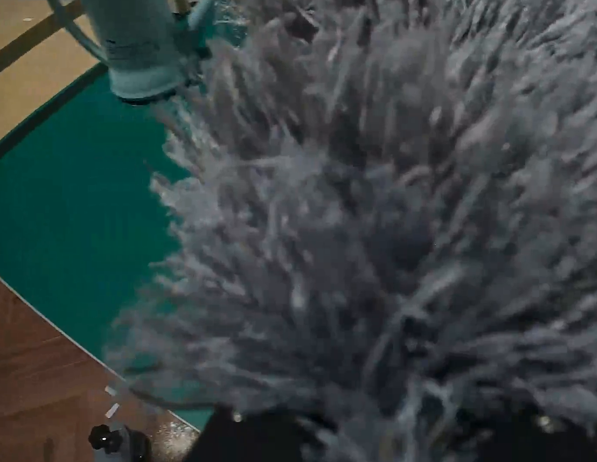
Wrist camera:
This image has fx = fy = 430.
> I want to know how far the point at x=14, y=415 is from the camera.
About 49.5 inches.
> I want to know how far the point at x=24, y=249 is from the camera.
About 20.7 inches.
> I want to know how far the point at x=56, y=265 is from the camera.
About 19.7 inches.
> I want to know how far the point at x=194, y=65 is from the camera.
About 26.7 inches.
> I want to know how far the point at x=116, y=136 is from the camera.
About 24.7 inches.
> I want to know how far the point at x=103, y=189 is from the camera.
About 22.2 inches.
